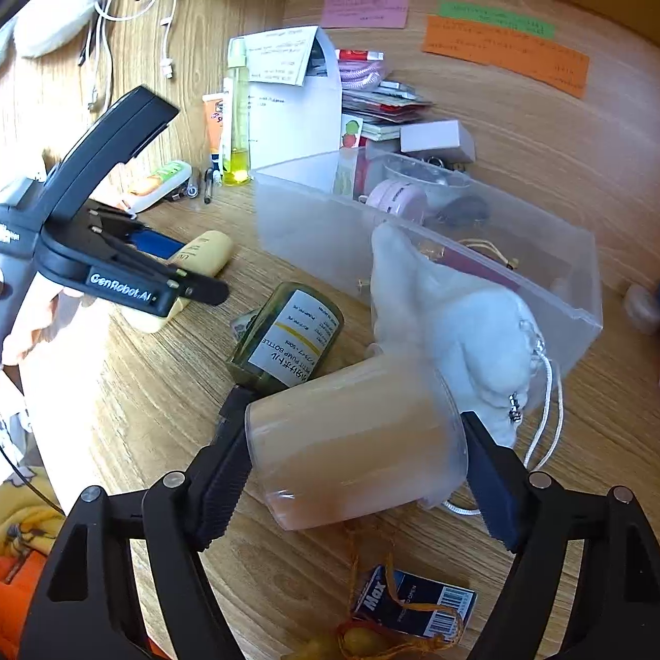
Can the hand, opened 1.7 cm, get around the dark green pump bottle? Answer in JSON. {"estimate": false}
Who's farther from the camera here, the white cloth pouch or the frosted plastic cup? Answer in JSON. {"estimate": "white cloth pouch"}
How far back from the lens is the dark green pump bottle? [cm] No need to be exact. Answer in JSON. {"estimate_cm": 14}
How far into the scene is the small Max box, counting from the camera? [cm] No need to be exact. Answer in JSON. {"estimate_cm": 9}
